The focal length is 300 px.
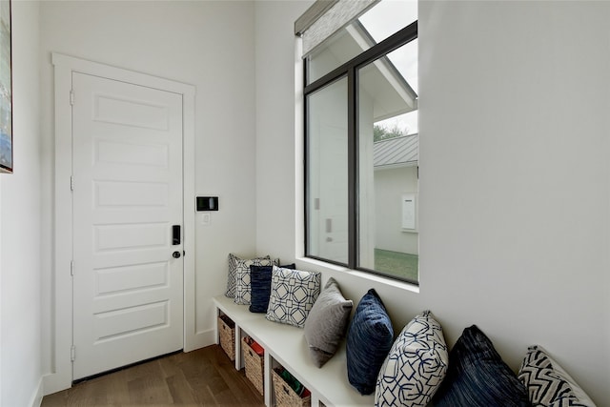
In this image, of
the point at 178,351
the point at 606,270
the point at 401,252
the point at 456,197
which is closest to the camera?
the point at 606,270

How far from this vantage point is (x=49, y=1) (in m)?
2.01

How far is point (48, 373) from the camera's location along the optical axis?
2004mm

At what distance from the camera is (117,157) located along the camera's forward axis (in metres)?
2.25

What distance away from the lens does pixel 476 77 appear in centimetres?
126

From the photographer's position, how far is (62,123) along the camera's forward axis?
6.68 ft

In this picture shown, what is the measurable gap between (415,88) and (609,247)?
1.13 m

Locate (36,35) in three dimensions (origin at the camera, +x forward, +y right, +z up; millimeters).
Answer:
(1901, -1726, 1079)

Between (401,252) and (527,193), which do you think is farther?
(401,252)

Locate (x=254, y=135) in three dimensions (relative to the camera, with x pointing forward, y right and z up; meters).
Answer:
(2.93, -0.51, 0.67)

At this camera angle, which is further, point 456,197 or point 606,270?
point 456,197

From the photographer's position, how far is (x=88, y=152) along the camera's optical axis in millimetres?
2135

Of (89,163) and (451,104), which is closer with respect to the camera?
(451,104)

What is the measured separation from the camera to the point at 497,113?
120cm

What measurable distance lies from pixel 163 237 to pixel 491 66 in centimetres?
244

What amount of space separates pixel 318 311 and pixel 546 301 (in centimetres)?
109

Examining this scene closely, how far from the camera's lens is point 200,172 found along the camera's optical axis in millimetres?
2617

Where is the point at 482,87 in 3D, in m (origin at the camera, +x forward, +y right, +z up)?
(1.24, 0.75, 0.49)

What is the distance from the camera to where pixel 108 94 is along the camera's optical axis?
2.21 m

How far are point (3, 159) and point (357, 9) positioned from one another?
2012 millimetres

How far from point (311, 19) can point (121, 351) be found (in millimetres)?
2921

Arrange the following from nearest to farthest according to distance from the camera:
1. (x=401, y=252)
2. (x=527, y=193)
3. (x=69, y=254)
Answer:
1. (x=527, y=193)
2. (x=401, y=252)
3. (x=69, y=254)

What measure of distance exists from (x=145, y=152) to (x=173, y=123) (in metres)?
0.34
